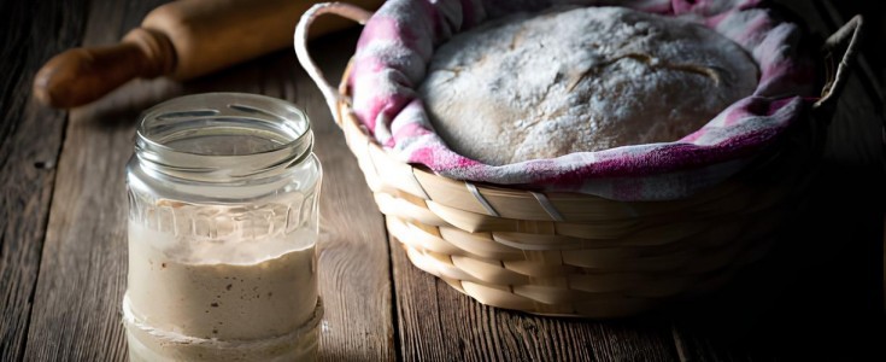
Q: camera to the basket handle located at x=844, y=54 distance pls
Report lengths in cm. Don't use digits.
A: Eighty-five centimetres
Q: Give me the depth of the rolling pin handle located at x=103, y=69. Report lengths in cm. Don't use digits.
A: One hundred four centimetres
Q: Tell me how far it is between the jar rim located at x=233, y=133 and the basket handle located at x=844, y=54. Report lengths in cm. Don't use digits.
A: Thirty-two centimetres
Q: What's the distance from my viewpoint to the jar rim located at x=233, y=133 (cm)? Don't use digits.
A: Seventy-six centimetres
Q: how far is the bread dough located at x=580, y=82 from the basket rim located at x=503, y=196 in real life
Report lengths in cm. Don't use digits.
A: Ten centimetres
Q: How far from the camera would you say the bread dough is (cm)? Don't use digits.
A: Eighty-five centimetres
